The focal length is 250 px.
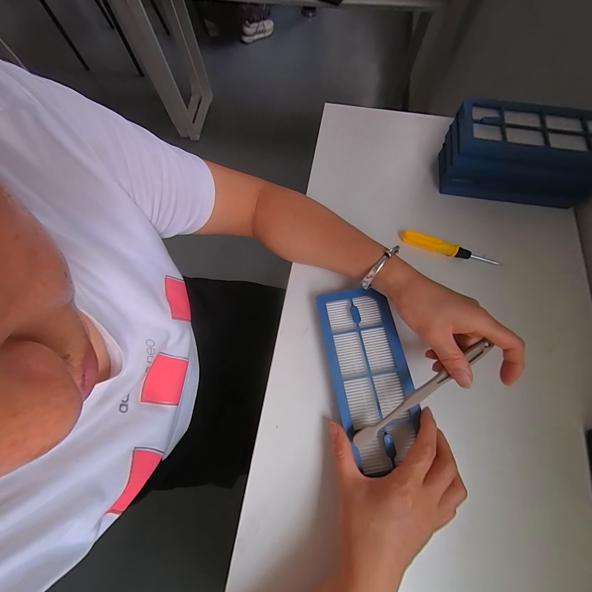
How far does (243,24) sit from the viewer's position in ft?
4.719

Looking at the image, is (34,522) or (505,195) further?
(505,195)

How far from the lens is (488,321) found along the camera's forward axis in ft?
0.779

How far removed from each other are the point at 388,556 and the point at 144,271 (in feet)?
1.117

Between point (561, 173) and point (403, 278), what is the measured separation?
0.932 feet

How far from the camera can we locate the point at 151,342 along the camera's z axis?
271mm

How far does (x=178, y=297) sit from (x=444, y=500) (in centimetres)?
34.8

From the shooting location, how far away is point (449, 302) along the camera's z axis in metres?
0.244

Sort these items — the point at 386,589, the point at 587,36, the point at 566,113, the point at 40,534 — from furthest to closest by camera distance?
the point at 587,36 → the point at 566,113 → the point at 386,589 → the point at 40,534

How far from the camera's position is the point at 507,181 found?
353 millimetres

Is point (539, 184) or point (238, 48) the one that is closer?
point (539, 184)

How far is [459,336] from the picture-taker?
263 millimetres

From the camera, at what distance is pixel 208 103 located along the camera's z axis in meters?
1.440

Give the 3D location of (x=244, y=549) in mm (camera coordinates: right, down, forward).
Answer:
(-52, 253, 252)

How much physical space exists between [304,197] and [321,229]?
5.6 cm

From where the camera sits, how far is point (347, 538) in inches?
8.53

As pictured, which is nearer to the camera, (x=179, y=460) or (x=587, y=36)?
(x=179, y=460)

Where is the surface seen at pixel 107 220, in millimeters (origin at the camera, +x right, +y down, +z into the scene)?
(-163, -65, 217)

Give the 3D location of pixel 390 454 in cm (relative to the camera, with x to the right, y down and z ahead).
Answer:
(9.8, 16.4, 26.0)

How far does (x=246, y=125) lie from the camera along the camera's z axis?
1.624 meters

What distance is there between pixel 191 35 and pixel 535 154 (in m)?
1.587

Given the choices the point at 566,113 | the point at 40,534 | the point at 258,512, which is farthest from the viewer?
the point at 566,113

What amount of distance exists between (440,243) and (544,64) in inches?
53.85
